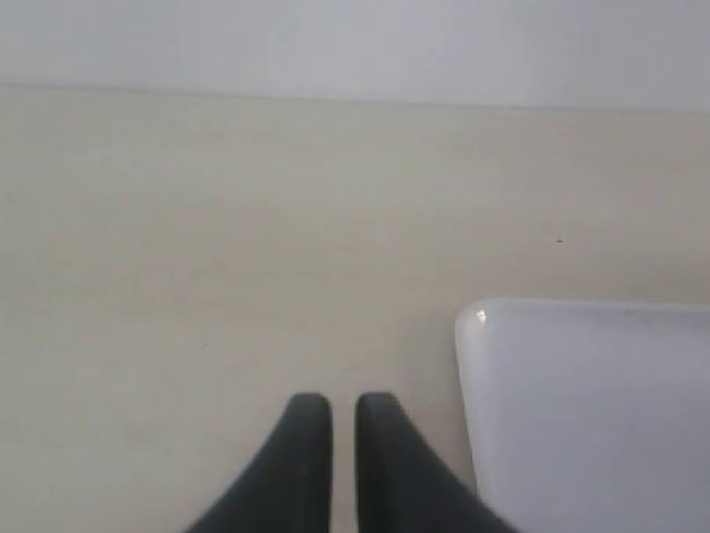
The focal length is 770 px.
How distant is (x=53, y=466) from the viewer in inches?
13.08

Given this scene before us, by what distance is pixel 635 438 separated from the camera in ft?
1.179

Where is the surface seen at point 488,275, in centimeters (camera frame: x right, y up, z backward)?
(7.6, -0.5, -44.1)

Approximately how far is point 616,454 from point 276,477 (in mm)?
292

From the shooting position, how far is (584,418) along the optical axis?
36.7 centimetres

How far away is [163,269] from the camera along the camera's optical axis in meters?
0.444

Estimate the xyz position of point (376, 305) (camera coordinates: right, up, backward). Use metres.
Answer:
(0.012, -0.021, -0.420)

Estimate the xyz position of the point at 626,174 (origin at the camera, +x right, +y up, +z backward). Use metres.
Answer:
(0.186, 0.063, -0.534)

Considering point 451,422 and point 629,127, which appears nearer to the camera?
point 451,422

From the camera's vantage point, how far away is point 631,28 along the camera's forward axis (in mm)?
567

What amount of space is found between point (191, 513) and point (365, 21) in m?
0.387

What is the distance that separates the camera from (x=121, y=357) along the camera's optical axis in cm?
38.7

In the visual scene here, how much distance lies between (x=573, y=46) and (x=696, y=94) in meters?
0.106

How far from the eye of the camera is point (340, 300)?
423 mm

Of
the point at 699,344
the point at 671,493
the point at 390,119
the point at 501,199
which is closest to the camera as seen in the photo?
the point at 671,493

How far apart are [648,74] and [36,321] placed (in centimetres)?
46.3

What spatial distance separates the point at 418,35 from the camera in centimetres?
57.5

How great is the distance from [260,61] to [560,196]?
9.88 inches

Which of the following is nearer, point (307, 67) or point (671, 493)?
point (671, 493)

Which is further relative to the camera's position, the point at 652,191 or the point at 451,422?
the point at 652,191

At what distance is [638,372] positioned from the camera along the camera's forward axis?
389mm

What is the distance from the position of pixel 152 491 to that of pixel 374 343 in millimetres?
132

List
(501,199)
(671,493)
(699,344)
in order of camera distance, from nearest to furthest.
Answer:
1. (671,493)
2. (699,344)
3. (501,199)
